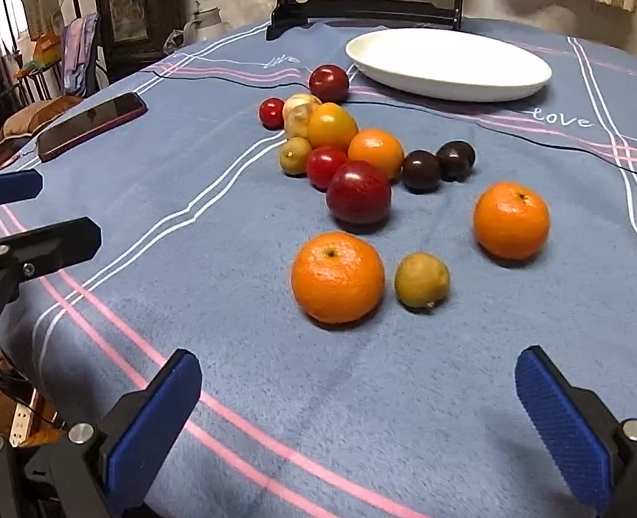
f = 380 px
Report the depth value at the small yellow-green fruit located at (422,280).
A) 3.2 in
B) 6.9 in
B
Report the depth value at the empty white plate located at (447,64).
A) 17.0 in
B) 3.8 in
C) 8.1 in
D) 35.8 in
A
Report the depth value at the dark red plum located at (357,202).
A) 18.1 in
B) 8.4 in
B
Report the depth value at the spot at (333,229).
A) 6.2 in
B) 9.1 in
B
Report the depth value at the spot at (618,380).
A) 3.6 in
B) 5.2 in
B
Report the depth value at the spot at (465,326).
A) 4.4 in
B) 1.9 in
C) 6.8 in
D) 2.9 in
C
